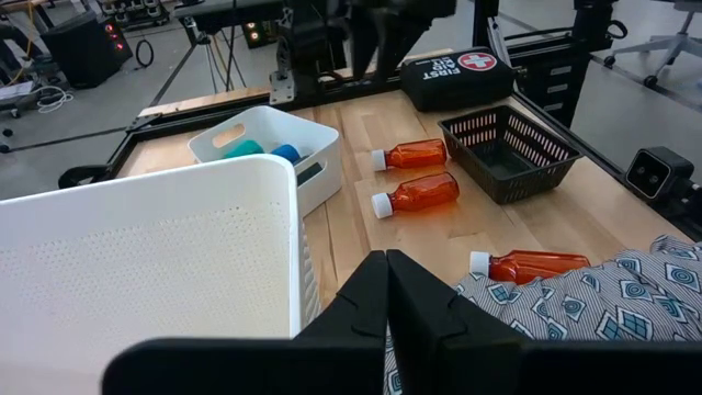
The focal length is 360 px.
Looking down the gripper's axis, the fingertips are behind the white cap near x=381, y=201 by 31.1 cm.
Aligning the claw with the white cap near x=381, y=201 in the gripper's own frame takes 2.2 cm right and 9.4 cm down.
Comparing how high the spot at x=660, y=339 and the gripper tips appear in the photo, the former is lower.
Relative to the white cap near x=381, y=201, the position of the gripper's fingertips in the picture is lower.
